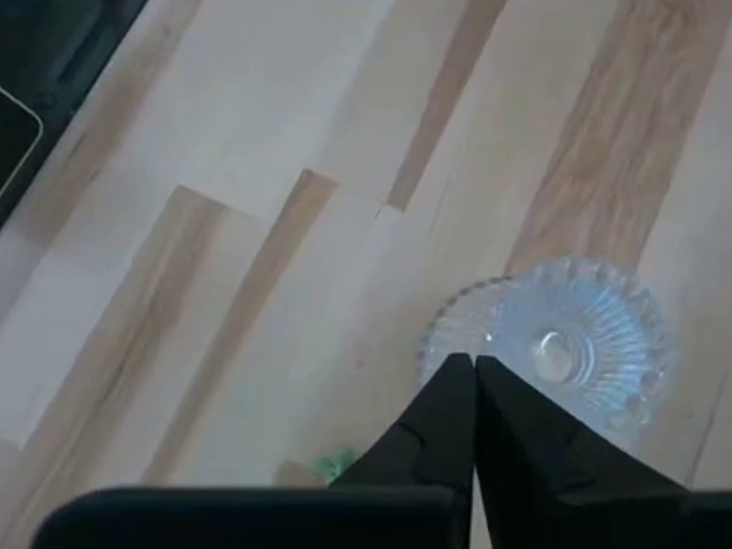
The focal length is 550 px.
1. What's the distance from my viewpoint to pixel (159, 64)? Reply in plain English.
It's 0.237 m away.
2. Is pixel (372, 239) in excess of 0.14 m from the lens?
Yes
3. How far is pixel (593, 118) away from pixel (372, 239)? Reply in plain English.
Roughly 0.102 m in a straight line.
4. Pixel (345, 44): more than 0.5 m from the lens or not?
No
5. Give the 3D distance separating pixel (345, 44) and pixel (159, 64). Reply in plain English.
I get 0.078 m.
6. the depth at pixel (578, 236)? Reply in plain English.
Pixel (578, 236) sits about 0.200 m away.
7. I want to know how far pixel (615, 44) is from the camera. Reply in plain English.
0.220 m from the camera.
